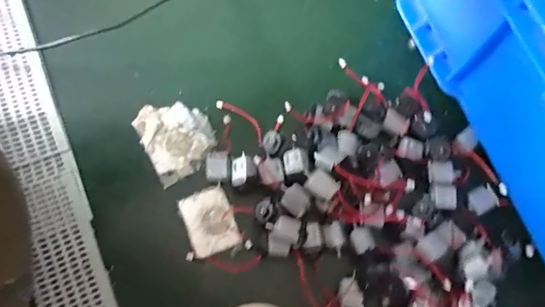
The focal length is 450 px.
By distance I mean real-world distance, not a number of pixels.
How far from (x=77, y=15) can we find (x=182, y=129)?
0.542ft

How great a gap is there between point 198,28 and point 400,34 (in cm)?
18.5

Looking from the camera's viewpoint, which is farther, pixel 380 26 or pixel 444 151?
pixel 380 26

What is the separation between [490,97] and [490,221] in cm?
9.4

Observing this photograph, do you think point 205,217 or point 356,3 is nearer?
point 205,217

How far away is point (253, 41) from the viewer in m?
0.418

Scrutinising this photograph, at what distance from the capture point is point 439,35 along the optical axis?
36.7 cm

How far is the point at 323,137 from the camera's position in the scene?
350mm

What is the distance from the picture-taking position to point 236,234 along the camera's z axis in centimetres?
33.9

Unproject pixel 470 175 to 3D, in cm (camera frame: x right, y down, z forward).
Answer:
(15.8, 1.8, 36.0)

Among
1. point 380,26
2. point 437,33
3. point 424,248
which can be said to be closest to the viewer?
point 424,248

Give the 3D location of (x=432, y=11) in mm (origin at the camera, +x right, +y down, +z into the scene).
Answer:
(130, -116, 370)

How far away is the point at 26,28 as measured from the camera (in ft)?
1.247

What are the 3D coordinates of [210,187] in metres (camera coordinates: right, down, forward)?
(-0.049, 0.026, 0.352)

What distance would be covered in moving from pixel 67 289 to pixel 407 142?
0.275m

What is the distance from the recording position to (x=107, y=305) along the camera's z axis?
0.318 meters

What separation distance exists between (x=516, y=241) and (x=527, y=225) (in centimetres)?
1.4

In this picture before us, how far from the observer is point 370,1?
1.370ft

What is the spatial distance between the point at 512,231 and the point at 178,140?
10.37 inches

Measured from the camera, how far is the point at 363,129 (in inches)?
14.18

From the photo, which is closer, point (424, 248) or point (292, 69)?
point (424, 248)

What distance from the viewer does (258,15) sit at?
414 mm

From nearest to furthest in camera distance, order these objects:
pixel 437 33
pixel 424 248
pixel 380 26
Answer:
pixel 424 248, pixel 437 33, pixel 380 26
